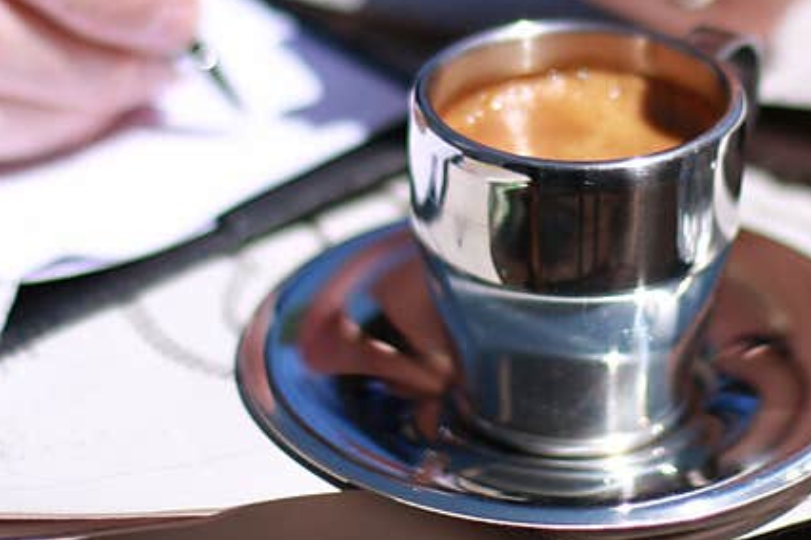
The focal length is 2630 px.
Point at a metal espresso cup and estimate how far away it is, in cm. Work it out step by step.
Pixel: (579, 240)
Edges: (553, 453), (602, 27)
Span in pixels = sqrt((602 - 553)^2 + (453 - 27)^2) = 429 px
True span ≈ 8.0 cm
Depth = focal length * true span / span in pixels = 2630 * 8.0 / 429 = 49.0 cm
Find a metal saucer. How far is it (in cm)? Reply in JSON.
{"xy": [695, 478], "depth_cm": 48.7}
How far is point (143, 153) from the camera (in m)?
0.579
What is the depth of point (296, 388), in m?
0.511
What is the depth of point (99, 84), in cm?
56.2
